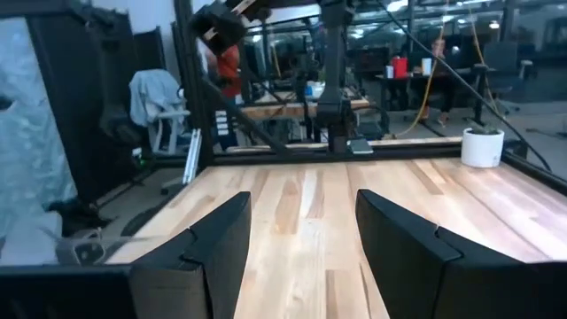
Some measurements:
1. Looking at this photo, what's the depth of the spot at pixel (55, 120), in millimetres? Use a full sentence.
The distance between the lens and the spot at pixel (55, 120) is 2300 mm.
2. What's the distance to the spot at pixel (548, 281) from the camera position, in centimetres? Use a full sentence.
The estimated depth of the spot at pixel (548, 281) from the camera is 3.7 cm.
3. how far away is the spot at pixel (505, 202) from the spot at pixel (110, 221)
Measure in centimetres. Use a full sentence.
The segment joining the spot at pixel (110, 221) and the spot at pixel (505, 202) has a length of 255.8 cm.
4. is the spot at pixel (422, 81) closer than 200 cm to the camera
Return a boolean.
false
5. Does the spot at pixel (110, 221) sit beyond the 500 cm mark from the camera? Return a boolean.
false
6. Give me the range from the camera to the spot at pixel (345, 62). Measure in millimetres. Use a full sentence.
Measured from the camera, the spot at pixel (345, 62) is 721 mm away.
